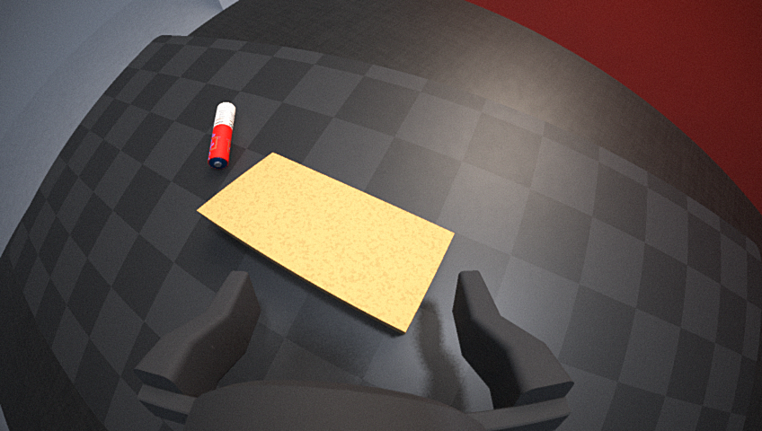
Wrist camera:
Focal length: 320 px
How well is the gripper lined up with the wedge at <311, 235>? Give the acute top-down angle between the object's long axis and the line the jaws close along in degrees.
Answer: 28
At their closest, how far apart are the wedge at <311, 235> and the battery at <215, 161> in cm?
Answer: 2
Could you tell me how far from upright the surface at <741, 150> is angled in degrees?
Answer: 0
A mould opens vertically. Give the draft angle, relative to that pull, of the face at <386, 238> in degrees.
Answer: 66
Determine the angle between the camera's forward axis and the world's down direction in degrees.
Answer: 24
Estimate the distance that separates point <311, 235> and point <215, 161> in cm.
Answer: 9
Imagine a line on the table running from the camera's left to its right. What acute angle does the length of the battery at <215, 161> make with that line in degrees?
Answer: 81
